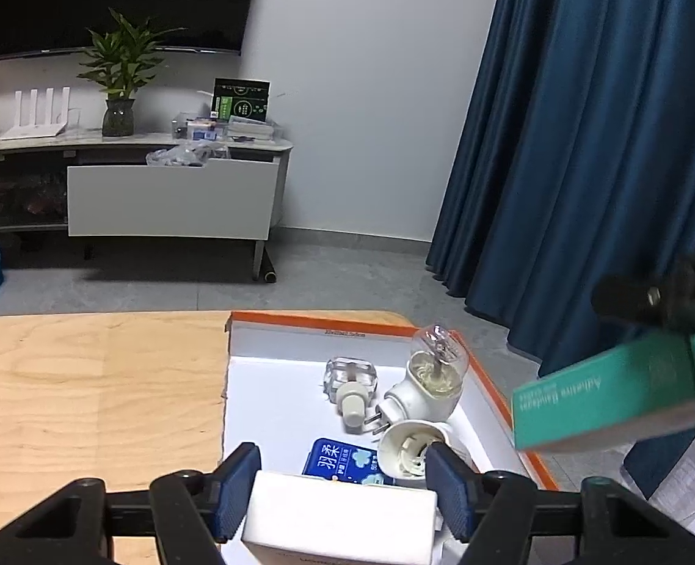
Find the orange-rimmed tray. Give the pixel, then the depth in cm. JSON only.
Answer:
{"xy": [492, 386], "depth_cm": 39.5}

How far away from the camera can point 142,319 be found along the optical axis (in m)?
0.47

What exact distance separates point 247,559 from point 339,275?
1477 millimetres

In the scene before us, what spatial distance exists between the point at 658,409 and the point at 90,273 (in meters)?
1.54

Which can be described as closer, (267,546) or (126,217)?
(267,546)

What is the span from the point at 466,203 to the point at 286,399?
1470 millimetres

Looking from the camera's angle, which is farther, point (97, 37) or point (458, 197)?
point (458, 197)

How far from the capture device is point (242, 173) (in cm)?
124.2

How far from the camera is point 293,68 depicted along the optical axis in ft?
5.17

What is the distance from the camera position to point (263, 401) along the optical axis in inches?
15.04

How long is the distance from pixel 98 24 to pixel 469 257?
1618 mm

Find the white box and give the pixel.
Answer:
[339,527]

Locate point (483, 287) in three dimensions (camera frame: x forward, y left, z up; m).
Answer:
(1.591, -0.486, -0.010)

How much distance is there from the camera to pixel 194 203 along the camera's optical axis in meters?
1.24

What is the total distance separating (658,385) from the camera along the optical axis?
0.14m

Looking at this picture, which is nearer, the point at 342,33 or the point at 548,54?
the point at 548,54

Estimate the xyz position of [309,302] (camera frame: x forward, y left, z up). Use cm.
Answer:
(145.7, 12.0, -6.4)

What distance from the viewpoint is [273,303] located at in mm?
1406

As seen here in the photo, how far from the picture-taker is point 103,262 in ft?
4.67
